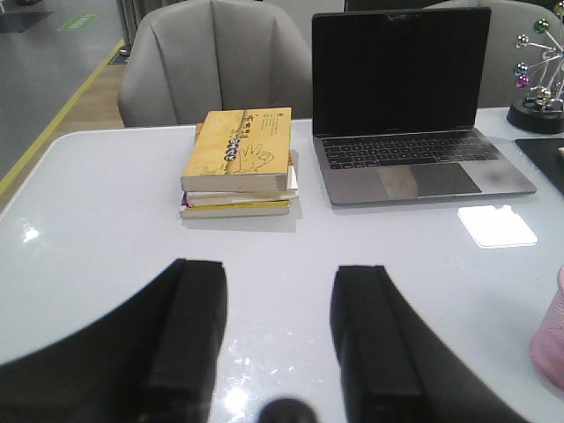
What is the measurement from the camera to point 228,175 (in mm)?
578

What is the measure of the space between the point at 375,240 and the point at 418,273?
0.234 feet

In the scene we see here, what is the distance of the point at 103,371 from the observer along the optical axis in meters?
0.07

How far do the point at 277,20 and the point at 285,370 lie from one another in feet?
2.80

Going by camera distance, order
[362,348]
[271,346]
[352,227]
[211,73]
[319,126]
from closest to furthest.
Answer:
[362,348]
[271,346]
[352,227]
[319,126]
[211,73]

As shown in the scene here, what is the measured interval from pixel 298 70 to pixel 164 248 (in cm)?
61.6

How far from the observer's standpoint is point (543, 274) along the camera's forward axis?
508 mm

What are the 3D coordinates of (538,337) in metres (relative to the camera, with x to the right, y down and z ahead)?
(0.242, 0.137, 0.413)

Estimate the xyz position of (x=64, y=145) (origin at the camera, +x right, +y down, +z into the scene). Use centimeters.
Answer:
(-39.2, -8.3, 78.3)

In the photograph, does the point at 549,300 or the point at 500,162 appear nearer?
the point at 549,300

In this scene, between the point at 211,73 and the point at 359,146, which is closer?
the point at 359,146

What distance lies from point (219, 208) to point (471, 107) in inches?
19.52

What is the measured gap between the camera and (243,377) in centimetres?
40.8

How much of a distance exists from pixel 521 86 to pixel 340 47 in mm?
359

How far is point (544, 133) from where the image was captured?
2.594 ft

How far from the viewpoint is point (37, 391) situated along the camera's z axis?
62mm

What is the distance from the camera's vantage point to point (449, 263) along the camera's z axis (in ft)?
1.73

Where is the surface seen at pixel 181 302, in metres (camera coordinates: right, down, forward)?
(-0.022, 0.025, 0.096)

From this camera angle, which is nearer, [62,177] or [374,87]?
[62,177]

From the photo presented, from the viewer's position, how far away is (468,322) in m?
0.45

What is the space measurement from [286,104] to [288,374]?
2.490ft

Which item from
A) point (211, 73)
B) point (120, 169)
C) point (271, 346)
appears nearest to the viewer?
point (271, 346)

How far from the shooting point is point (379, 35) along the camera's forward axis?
0.71 meters
